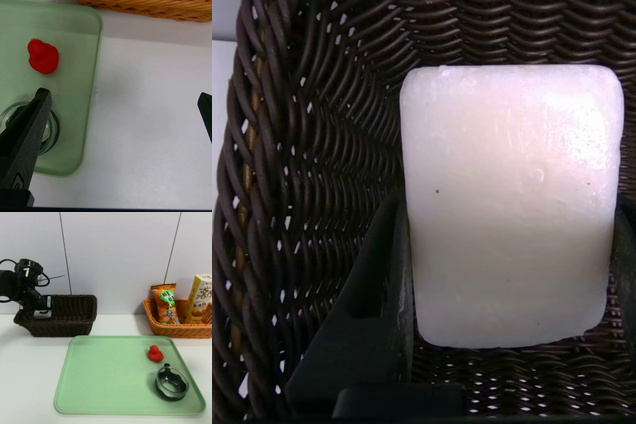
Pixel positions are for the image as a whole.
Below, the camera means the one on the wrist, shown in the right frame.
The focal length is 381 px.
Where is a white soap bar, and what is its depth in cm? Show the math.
Location: (510, 206)
Edges: (511, 65), (513, 347)
Apparent size = √((513 − 511)² + (347 − 65)²) = 282 px
Real size ≈ 8.7 cm
Distance from the camera = focal length × real size ÷ apparent size = 381 × 8.7 ÷ 282 = 11.8 cm
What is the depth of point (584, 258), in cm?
11.7
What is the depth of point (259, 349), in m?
0.110
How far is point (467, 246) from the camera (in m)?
0.115
